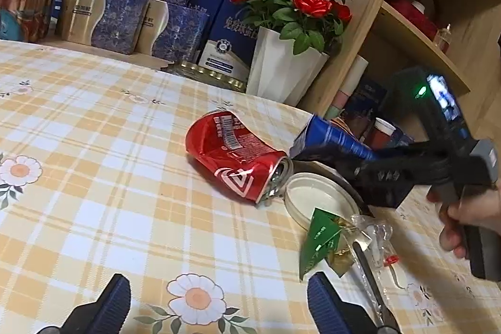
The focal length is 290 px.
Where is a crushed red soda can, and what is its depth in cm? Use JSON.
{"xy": [238, 154], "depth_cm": 28.0}
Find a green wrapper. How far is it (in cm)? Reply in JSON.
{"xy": [321, 237], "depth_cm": 22.4}
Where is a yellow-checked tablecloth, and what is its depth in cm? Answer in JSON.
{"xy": [30, 149], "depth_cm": 22.1}
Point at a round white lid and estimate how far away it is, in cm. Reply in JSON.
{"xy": [318, 199], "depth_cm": 33.5}
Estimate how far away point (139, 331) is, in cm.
14.5
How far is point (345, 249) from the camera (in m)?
0.242
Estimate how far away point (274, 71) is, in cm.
59.4
